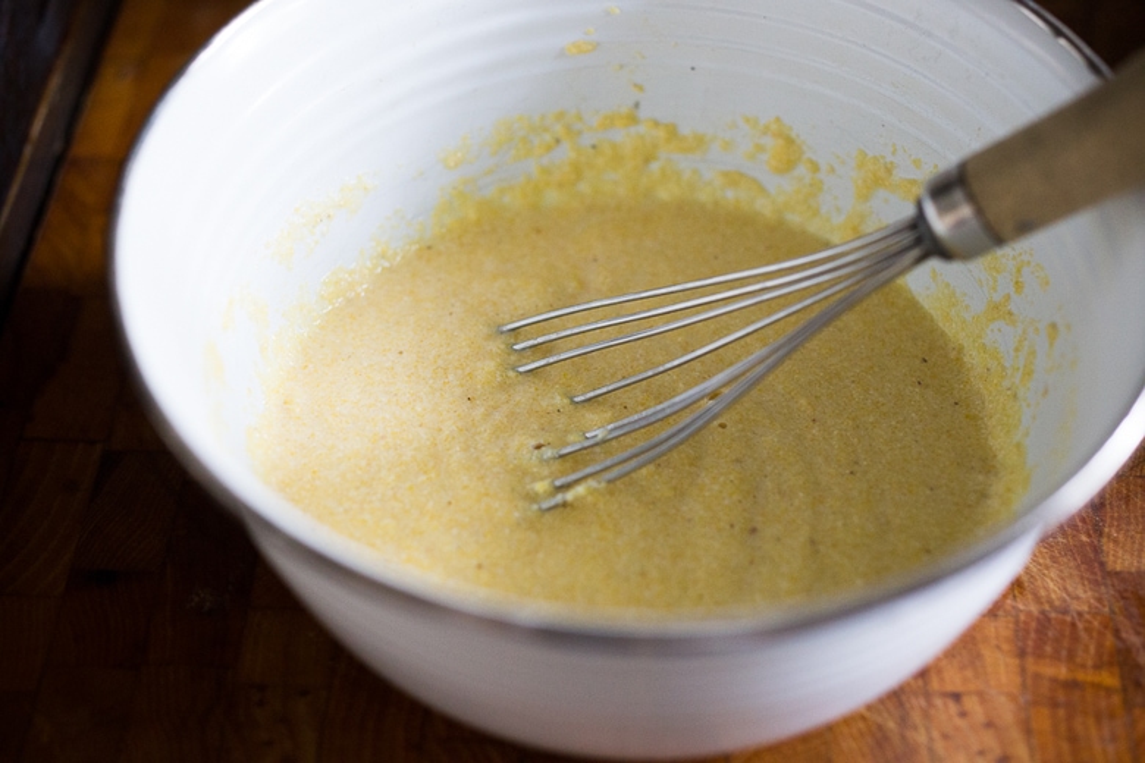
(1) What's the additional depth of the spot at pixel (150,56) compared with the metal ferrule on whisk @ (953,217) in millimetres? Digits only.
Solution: 189
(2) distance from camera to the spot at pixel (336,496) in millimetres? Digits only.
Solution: 458
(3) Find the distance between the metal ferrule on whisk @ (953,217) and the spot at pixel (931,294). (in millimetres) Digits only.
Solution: 113
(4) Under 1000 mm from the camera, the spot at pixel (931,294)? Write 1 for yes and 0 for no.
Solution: 1
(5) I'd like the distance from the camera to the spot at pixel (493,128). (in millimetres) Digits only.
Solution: 522
